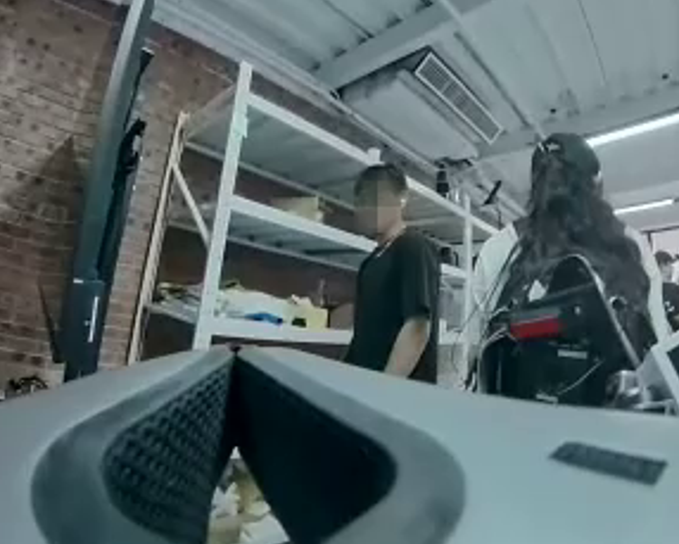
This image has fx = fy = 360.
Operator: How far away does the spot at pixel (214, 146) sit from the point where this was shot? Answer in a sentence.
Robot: The spot at pixel (214, 146) sits 1.643 m from the camera.
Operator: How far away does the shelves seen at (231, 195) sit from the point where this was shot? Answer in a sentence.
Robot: The shelves seen at (231, 195) sits 1.149 m from the camera.
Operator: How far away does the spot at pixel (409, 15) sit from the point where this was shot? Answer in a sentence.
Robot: The spot at pixel (409, 15) sits 1.919 m from the camera.
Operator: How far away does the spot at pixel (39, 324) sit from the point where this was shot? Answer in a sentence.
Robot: The spot at pixel (39, 324) sits 1.171 m from the camera.
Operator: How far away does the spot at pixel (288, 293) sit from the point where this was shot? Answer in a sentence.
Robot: The spot at pixel (288, 293) sits 2.179 m from the camera.
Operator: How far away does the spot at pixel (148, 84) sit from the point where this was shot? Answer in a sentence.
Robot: The spot at pixel (148, 84) sits 1.454 m from the camera.
